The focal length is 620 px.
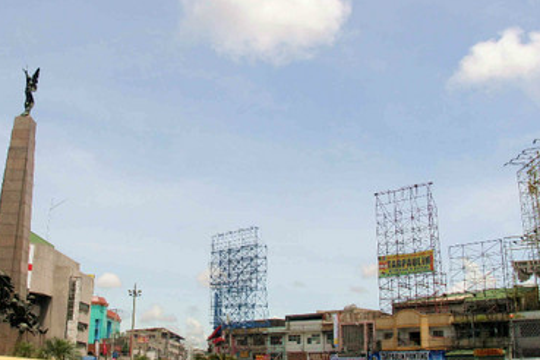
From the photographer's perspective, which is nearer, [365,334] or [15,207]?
[15,207]

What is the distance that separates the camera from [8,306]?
2699 cm

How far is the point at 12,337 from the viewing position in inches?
1048

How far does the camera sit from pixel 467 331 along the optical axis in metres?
60.0

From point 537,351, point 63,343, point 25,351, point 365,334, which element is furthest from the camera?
point 365,334

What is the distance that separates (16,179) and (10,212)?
66.9 inches

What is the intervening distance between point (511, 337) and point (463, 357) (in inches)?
188

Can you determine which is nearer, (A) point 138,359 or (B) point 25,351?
(B) point 25,351

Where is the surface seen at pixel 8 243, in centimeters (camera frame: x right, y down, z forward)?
(-1246, 303, 2853)

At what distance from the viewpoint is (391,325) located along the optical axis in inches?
2575

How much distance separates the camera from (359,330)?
70759 millimetres

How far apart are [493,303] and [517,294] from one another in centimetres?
215

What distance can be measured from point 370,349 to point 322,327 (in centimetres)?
1037

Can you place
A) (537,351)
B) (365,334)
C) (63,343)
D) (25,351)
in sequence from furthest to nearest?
1. (365,334)
2. (537,351)
3. (63,343)
4. (25,351)

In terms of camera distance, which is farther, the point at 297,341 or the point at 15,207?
the point at 297,341

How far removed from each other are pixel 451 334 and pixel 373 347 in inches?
339

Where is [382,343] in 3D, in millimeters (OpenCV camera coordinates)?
(11559, 16927, 65775)

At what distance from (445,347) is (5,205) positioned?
4588cm

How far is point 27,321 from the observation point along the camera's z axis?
27.7 m

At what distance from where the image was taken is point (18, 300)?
27.4 metres

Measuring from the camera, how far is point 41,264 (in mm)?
76024

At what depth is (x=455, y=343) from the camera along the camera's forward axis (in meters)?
60.5

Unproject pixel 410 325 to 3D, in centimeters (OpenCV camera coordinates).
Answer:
(1398, 1464, 6402)
